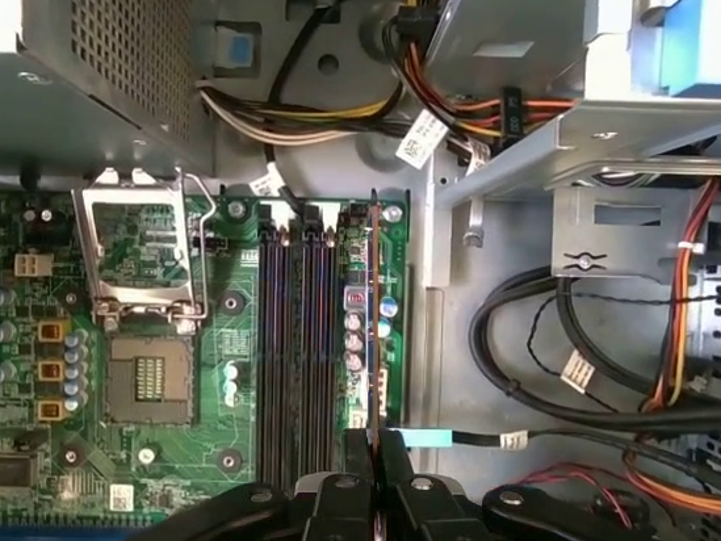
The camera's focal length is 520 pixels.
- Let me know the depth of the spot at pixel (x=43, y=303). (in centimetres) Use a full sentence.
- The camera is separated from the spot at pixel (x=43, y=303) by 23.5 cm.
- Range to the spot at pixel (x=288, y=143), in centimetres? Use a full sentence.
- From the lens, the spot at pixel (x=288, y=143) is about 23.8 cm away.
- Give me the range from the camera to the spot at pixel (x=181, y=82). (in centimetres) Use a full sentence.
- The z-distance from the camera to the spot at pixel (x=181, y=82) is 19.7 cm.
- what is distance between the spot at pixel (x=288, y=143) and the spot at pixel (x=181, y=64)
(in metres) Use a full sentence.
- The real-world distance between the spot at pixel (x=288, y=143) and the spot at pixel (x=181, y=64) is approximately 0.058 m.
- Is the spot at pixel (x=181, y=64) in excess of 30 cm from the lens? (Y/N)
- N
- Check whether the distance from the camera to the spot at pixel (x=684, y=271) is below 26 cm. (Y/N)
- Y
